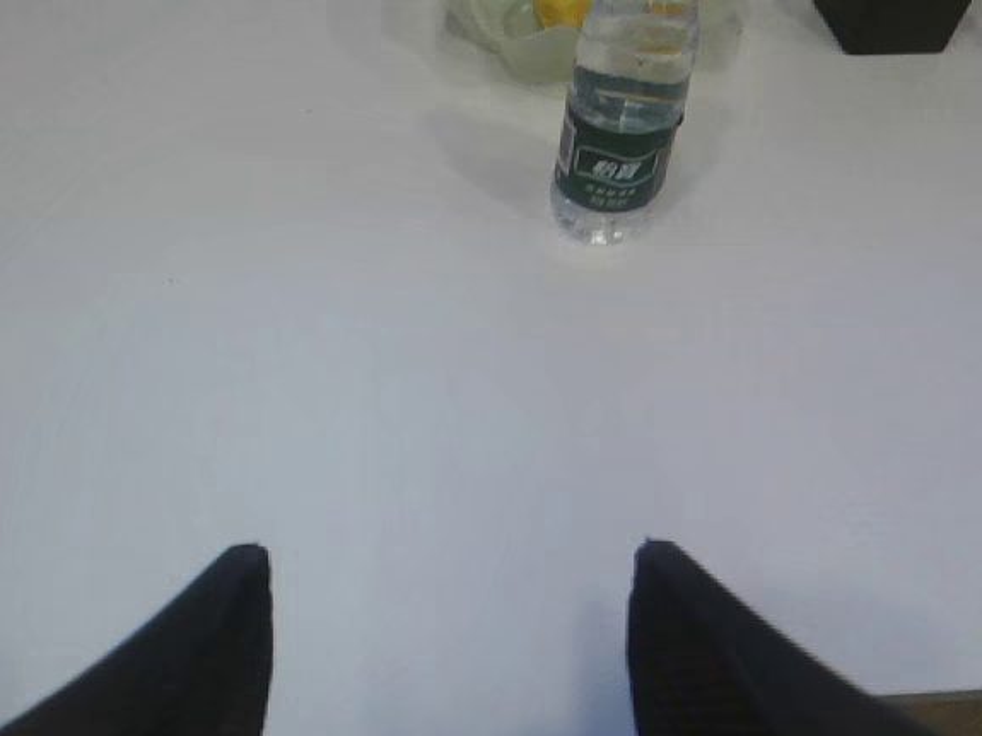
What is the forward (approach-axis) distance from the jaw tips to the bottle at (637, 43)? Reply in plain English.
The along-axis distance from the fingertips to the bottle at (637, 43) works out to 30.3 centimetres.
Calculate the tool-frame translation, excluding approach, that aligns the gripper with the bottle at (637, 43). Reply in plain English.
The in-plane displacement from the gripper axis to the bottle at (637, 43) amounts to 8.5 centimetres right and 7.8 centimetres up.
